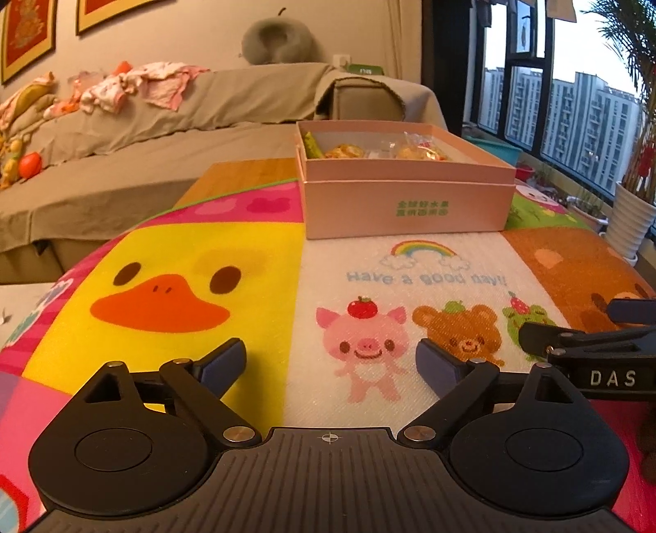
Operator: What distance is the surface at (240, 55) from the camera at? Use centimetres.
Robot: 114.9
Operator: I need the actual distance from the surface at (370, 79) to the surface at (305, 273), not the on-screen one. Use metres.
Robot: 0.635
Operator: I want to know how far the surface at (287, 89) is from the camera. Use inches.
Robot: 43.6
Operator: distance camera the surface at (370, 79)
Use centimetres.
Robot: 63.2
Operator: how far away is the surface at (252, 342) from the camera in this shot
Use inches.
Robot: 6.5
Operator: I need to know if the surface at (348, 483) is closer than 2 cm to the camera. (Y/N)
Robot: N
